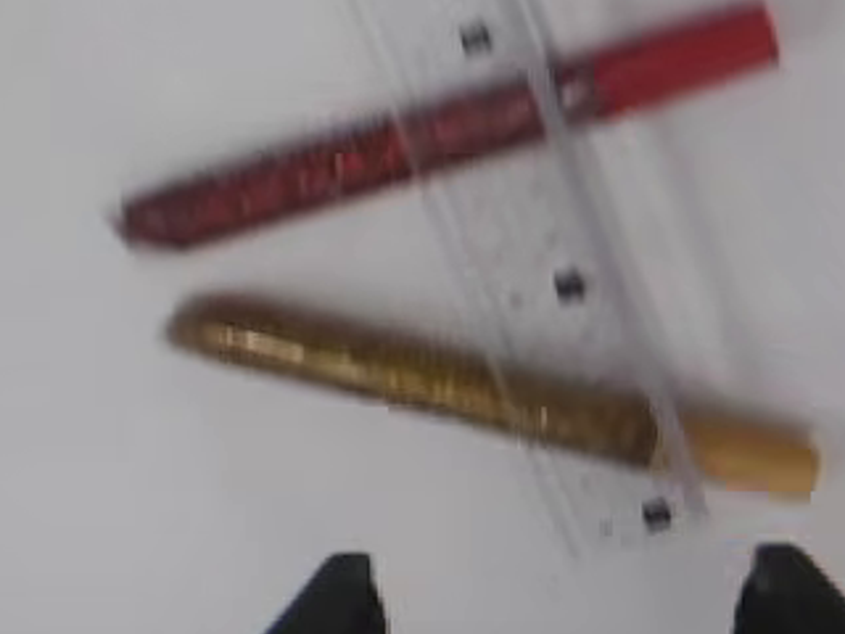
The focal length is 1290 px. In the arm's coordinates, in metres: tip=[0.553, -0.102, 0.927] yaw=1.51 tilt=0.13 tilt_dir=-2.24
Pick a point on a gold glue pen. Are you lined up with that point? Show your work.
Gold glue pen: pixel (481, 389)
Going straight down, the gripper lands at: (612, 199)
Offset right in the image ≈ -0.025 m
Offset up in the image ≈ -0.035 m
Image right, in the arm's axes = (cos(yaw), sin(yaw)) = (cos(1.51), sin(1.51)) = (0.061, 0.998)
Image up, in the arm's axes = (-sin(yaw), cos(yaw)) = (-0.998, 0.061)
Move = offset right * image right + offset up * image up = -0.025 * (0.061, 0.998) + (-0.035) * (-0.998, 0.061) = (0.033, -0.027) m
Goal = tip + move = (0.553, -0.102) + (0.033, -0.027) = (0.586, -0.129) m
Distance to move = sqrt(0.033^2 + (-0.027)^2) = 0.043 m
Lined up (within 0.02 m)? 0.043 >= 0.02, so no
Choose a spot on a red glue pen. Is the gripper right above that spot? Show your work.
Red glue pen: pixel (455, 128)
Going straight down, the gripper lands at: (612, 199)
Offset right in the image ≈ -0.029 m
Offset up in the image ≈ 0.015 m
Image right, in the arm's axes = (cos(yaw), sin(yaw)) = (cos(1.51), sin(1.51)) = (0.061, 0.998)
Image up, in the arm's axes = (-sin(yaw), cos(yaw)) = (-0.998, 0.061)
Move = offset right * image right + offset up * image up = -0.029 * (0.061, 0.998) + 0.015 * (-0.998, 0.061) = (-0.017, -0.028) m
Goal = tip + move = (0.553, -0.102) + (-0.017, -0.028) = (0.536, -0.130) m
Distance to move = sqrt((-0.017)^2 + (-0.028)^2) = 0.033 m
Lined up (within 0.02 m)? 0.033 >= 0.02, so no
